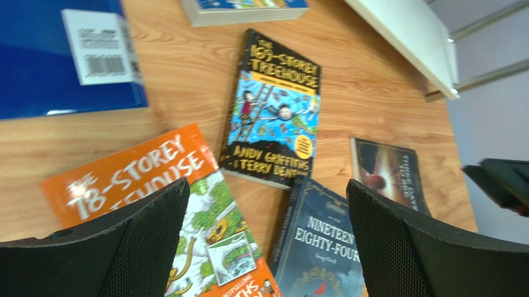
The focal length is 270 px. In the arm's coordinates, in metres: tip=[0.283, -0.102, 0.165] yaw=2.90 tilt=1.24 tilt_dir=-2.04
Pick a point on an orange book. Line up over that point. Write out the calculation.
Orange book: pixel (219, 269)
Where the gripper would land: (180, 205)
Error right in the image ≈ 0.032 m
Error up in the image ≈ -0.059 m
Image right, in the arm's axes = (cos(yaw), sin(yaw)) = (cos(2.90), sin(2.90)) = (-0.971, 0.239)
Image up, in the arm's axes = (-sin(yaw), cos(yaw)) = (-0.239, -0.971)
Move = error right · image right + error up · image up = 0.032 · (-0.971, 0.239) + (-0.059) · (-0.239, -0.971) = (-0.017, 0.065) m
Target = tip + move = (0.283, -0.102) + (-0.017, 0.065) = (0.266, -0.037) m
Distance to move = √((-0.017)² + 0.065²) = 0.067 m
Lined up to begin with (within 0.02 m)? 0.067 ≥ 0.02, so no
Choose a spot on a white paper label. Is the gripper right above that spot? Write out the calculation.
White paper label: pixel (100, 39)
Where the gripper would land: (180, 205)
Error right in the image ≈ -0.097 m
Error up in the image ≈ 0.145 m
Image right, in the arm's axes = (cos(yaw), sin(yaw)) = (cos(2.90), sin(2.90)) = (-0.971, 0.239)
Image up, in the arm's axes = (-sin(yaw), cos(yaw)) = (-0.239, -0.971)
Move = error right · image right + error up · image up = -0.097 · (-0.971, 0.239) + 0.145 · (-0.239, -0.971) = (0.060, -0.164) m
Target = tip + move = (0.283, -0.102) + (0.060, -0.164) = (0.343, -0.266) m
Distance to move = √(0.060² + (-0.164)²) = 0.175 m
Lined up (within 0.02 m)? 0.175 ≥ 0.02, so no
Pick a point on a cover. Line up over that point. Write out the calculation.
Cover: pixel (269, 141)
Where the gripper would land: (180, 205)
Error right in the image ≈ 0.095 m
Error up in the image ≈ 0.082 m
Image right, in the arm's axes = (cos(yaw), sin(yaw)) = (cos(2.90), sin(2.90)) = (-0.971, 0.239)
Image up, in the arm's axes = (-sin(yaw), cos(yaw)) = (-0.239, -0.971)
Move = error right · image right + error up · image up = 0.095 · (-0.971, 0.239) + 0.082 · (-0.239, -0.971) = (-0.112, -0.057) m
Target = tip + move = (0.283, -0.102) + (-0.112, -0.057) = (0.171, -0.159) m
Distance to move = √((-0.112)² + (-0.057)²) = 0.126 m
Lined up to begin with (within 0.02 m)? 0.126 ≥ 0.02, so no
